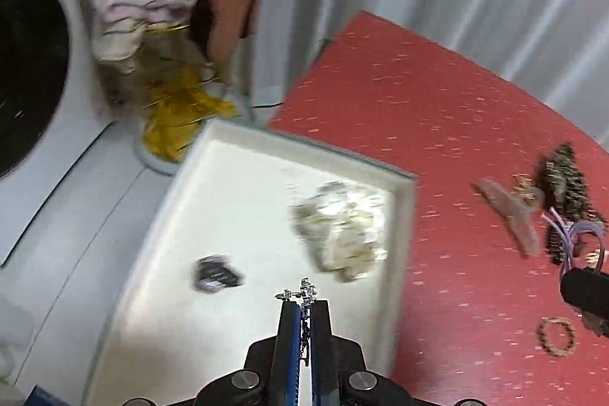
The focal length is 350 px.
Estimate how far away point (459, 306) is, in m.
0.30
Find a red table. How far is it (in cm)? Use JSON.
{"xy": [501, 129], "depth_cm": 43.8}
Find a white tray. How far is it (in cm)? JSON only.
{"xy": [393, 225], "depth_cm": 32.5}
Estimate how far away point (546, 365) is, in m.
0.29
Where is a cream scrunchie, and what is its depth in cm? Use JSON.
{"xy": [345, 231], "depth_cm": 26.9}
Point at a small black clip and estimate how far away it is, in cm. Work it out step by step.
Pixel: (216, 273)
Edges: (193, 279), (234, 268)
Size in pixels = √((234 − 193)² + (279 − 268)²) = 42 px
Actual size ≈ 3.4 cm
Distance = focal length × actual size / size in pixels = 350 × 3.4 / 42 = 28.3 cm
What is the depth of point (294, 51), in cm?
91.2
